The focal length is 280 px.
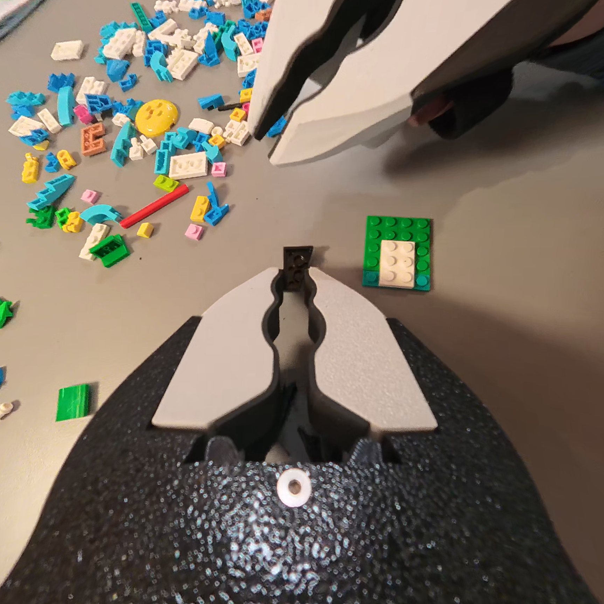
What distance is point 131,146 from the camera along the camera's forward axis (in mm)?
189

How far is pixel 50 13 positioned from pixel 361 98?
1.197 ft

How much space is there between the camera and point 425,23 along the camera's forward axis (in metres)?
0.085

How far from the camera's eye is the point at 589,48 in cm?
12.8

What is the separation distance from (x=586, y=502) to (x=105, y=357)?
22.3 cm

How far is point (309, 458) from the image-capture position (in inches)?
5.09

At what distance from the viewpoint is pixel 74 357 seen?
0.153 metres

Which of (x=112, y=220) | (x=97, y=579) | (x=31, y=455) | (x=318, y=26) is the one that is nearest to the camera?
(x=97, y=579)

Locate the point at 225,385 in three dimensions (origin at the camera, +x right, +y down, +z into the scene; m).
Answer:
(-0.020, 0.021, 0.072)

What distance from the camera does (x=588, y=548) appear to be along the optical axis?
0.112 metres

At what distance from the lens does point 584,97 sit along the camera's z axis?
16.4 centimetres

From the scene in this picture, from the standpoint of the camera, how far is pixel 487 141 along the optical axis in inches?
6.43

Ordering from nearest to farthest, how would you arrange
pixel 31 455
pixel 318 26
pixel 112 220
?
pixel 318 26
pixel 31 455
pixel 112 220

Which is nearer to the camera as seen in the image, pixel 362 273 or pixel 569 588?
pixel 569 588

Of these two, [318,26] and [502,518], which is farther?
[318,26]

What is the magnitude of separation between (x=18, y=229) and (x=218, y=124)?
154 millimetres

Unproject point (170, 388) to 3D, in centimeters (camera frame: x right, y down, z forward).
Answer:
(-3.3, 2.2, 7.1)

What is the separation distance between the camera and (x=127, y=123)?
186 millimetres

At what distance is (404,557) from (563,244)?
16.4 centimetres

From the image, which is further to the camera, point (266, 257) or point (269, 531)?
point (266, 257)

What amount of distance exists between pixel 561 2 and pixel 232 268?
0.495 feet

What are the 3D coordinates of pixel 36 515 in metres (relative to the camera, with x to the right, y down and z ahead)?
(-0.126, 0.100, 0.133)

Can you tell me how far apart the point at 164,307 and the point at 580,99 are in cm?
26.5
